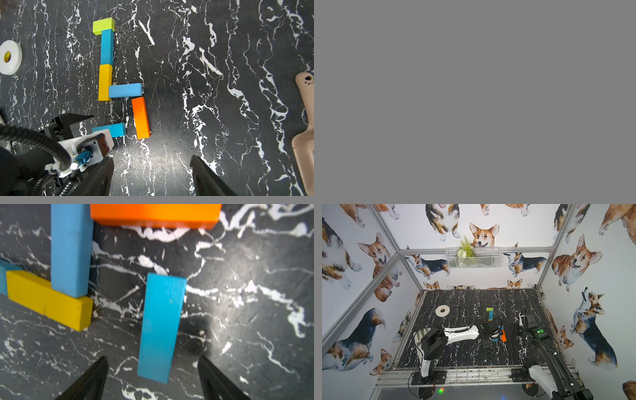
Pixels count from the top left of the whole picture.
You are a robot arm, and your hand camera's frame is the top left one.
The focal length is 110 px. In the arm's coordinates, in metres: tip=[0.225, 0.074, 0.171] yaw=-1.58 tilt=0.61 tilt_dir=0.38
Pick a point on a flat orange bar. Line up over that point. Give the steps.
Flat orange bar: pixel (141, 118)
Spot straight below the gripper: (172, 130)
Error right in the image ≈ -0.069 m
Error up in the image ≈ 0.025 m
Image right, in the arm's axes = (cos(yaw), sin(yaw)) = (cos(-1.58), sin(-1.58)) = (-0.009, -1.000)
Image up, in the arm's axes = (-sin(yaw), cos(yaw)) = (1.000, -0.009)
Move = error right · image right + error up · image up = -0.069 · (-0.009, -1.000) + 0.025 · (1.000, -0.009) = (0.026, 0.069) m
New position = tip + move = (0.225, 0.074) + (0.026, 0.069) = (0.251, 0.143) m
Distance to move = √(0.026² + 0.069²) = 0.074 m
Lined up already (within 0.02 m)? 0.074 ≥ 0.02, so no
